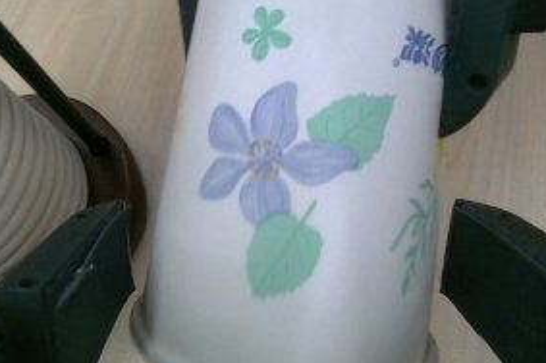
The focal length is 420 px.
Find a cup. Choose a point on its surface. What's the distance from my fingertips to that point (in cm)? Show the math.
Where the fingertips would meet: at (281, 225), depth: about 11.4 cm
Cup: at (280, 317), depth: about 6.6 cm
Forward = object depth - fingertip depth = 6.6 - 11.4 = -4.8 cm
Right of the fingertips: about -0.4 cm
Down from the fingertips: about 1.1 cm
Distance = sqrt(forward^2 + right^2 + down^2) = sqrt((-4.8)^2 + (-0.4)^2 + 1.1^2) = 4.9 cm
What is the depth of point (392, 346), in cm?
6.9
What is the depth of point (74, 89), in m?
0.197
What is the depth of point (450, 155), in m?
0.153
